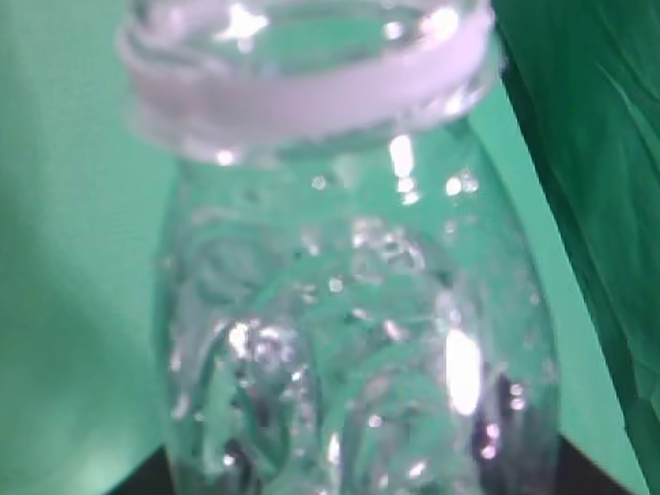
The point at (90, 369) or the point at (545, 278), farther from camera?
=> Probably the point at (545, 278).
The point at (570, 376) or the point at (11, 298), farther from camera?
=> Probably the point at (570, 376).
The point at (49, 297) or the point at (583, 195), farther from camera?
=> Probably the point at (583, 195).
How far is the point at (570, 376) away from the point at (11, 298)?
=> The distance is about 278 millimetres.
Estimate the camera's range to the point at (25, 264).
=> It's about 194 millimetres away.
